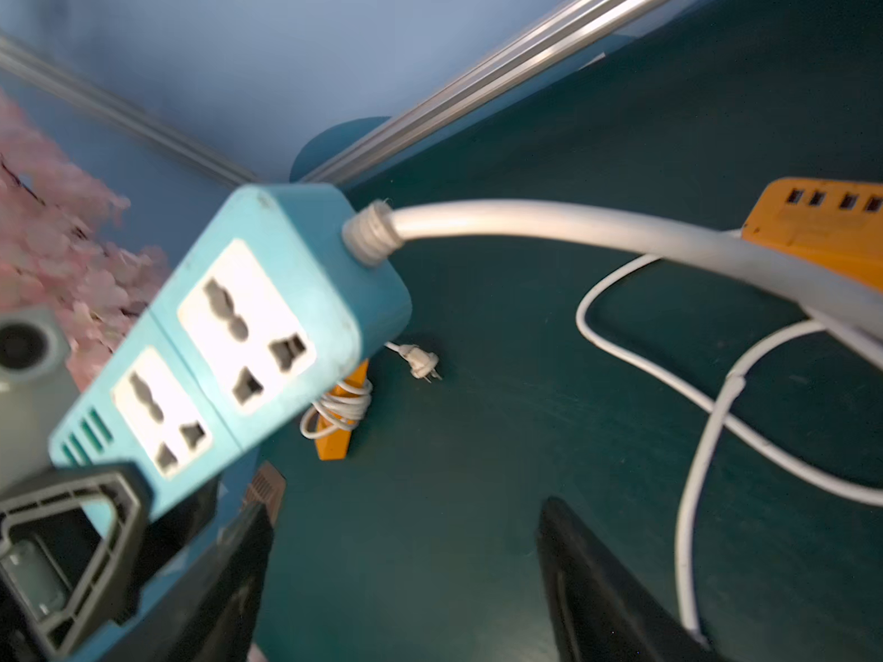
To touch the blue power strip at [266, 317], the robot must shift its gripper 3.3 cm to the left, 4.6 cm up and 2.0 cm forward.
